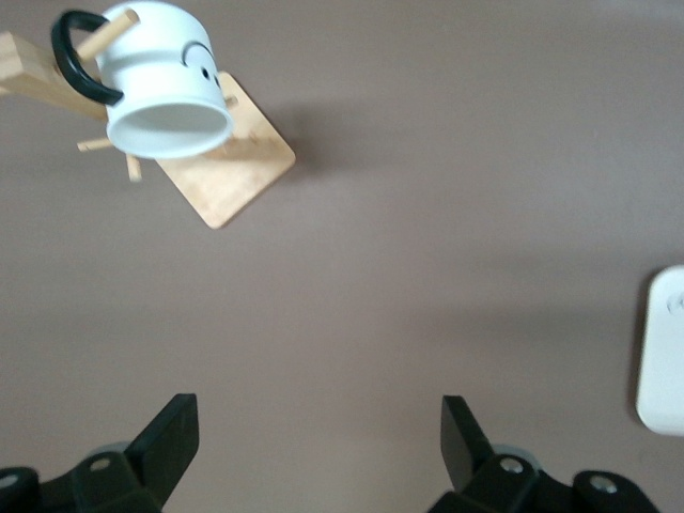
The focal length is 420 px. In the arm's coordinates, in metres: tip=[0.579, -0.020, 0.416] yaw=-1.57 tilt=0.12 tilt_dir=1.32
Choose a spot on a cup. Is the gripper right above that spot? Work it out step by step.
Cup: at (160, 88)
Going straight down, the gripper lands at: (372, 287)
Offset right in the picture ≈ -0.132 m
Offset up in the picture ≈ 0.178 m
Picture right, in the arm's axes = (cos(yaw), sin(yaw)) = (cos(-1.57), sin(-1.57)) = (0.001, -1.000)
Picture up, in the arm's axes = (-sin(yaw), cos(yaw)) = (1.000, 0.001)
Move = offset right × picture right + offset up × picture up = -0.132 × (0.001, -1.000) + 0.178 × (1.000, 0.001) = (0.178, 0.132) m
Goal = tip + move = (0.579, -0.020) + (0.178, 0.132) = (0.757, 0.112) m
Distance to move = √(0.178² + 0.132²) = 0.222 m
Lined up (within 0.02 m)? 0.222 ≥ 0.02, so no
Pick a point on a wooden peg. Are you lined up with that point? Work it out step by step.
Wooden peg: at (110, 31)
Going straight down, the gripper lands at: (372, 287)
Offset right in the picture ≈ -0.140 m
Offset up in the picture ≈ 0.199 m
Picture right, in the arm's axes = (cos(yaw), sin(yaw)) = (cos(-1.57), sin(-1.57)) = (0.001, -1.000)
Picture up, in the arm's axes = (-sin(yaw), cos(yaw)) = (1.000, 0.001)
Move = offset right × picture right + offset up × picture up = -0.140 × (0.001, -1.000) + 0.199 × (1.000, 0.001) = (0.199, 0.140) m
Goal = tip + move = (0.579, -0.020) + (0.199, 0.140) = (0.778, 0.120) m
Distance to move = √(0.199² + 0.140²) = 0.243 m
Lined up (within 0.02 m)? 0.243 ≥ 0.02, so no
